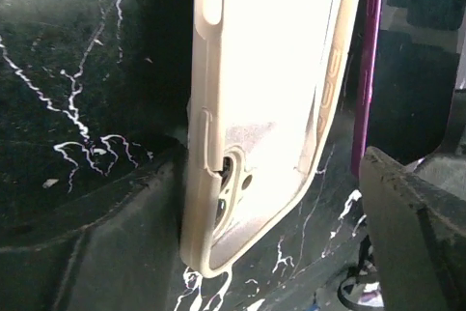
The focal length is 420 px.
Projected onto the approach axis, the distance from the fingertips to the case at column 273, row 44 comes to 2 centimetres.
